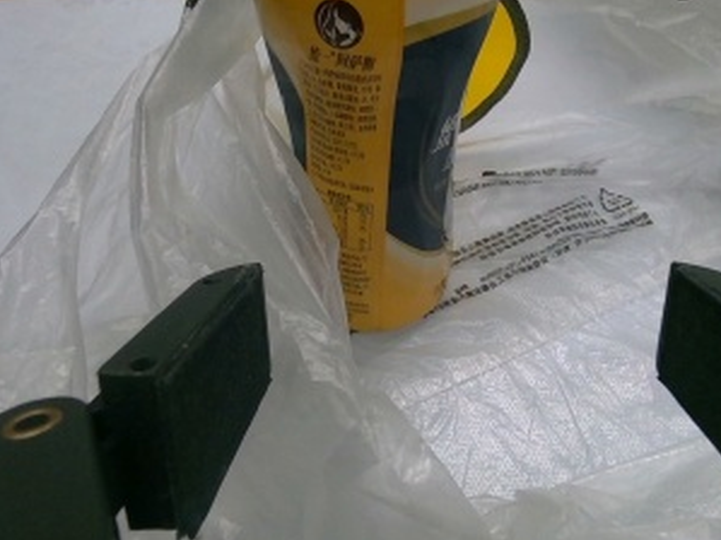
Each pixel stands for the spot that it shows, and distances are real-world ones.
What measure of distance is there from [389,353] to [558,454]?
0.07 metres

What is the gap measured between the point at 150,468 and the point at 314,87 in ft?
0.29

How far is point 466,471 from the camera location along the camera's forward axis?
6.21 inches

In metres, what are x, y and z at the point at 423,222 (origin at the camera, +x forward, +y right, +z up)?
(0.159, 0.020, 0.015)

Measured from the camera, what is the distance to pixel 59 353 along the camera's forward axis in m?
0.19

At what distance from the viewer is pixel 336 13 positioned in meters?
0.11

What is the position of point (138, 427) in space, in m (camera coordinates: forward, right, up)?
(0.068, -0.028, -0.020)

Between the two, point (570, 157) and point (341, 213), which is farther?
point (570, 157)

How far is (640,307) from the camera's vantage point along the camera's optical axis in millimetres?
197

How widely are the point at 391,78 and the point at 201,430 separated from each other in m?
0.08

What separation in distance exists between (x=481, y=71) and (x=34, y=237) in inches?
7.82

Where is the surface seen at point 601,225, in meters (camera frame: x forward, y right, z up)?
(0.225, 0.108, 0.020)

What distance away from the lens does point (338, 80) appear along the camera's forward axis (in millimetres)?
118

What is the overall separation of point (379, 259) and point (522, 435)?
7.3 cm

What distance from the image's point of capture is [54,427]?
64 millimetres

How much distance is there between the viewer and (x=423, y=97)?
0.12 metres

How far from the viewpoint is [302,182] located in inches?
5.77

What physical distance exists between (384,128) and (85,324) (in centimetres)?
13.3

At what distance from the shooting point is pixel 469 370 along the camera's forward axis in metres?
0.18

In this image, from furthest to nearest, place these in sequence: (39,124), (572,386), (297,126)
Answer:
(39,124)
(572,386)
(297,126)

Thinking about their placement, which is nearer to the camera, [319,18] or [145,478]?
[145,478]

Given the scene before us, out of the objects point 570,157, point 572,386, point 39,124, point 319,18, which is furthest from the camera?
point 39,124
